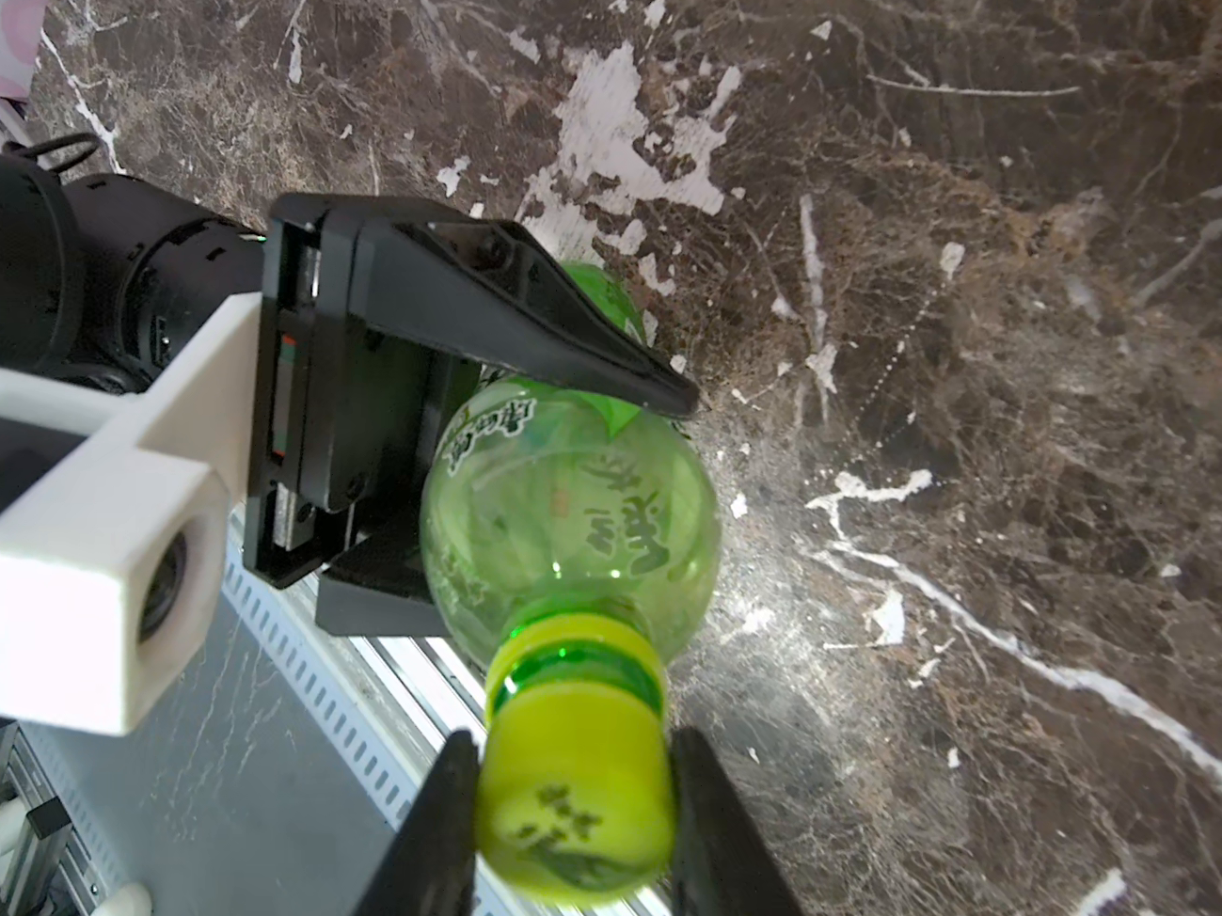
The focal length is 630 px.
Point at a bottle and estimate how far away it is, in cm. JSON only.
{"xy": [567, 516], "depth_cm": 12.3}
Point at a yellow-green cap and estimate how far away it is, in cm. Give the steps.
Pixel: (573, 783)
Edge pixels: (483, 760), (667, 760)
Size in pixels = 667 - 483 = 184 px
True size ≈ 2.5 cm
Distance from the camera = focal length · true size / size in pixels = 630 · 2.5 / 184 = 8.6 cm
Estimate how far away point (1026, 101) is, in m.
0.219
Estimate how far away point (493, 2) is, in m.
0.312
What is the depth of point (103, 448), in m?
0.103
